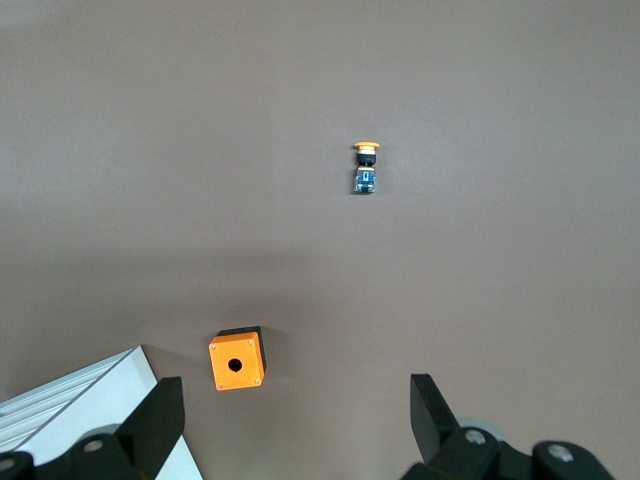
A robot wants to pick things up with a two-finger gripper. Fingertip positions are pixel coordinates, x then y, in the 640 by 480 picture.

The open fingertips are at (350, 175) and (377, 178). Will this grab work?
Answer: Yes

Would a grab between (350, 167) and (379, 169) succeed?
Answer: Yes

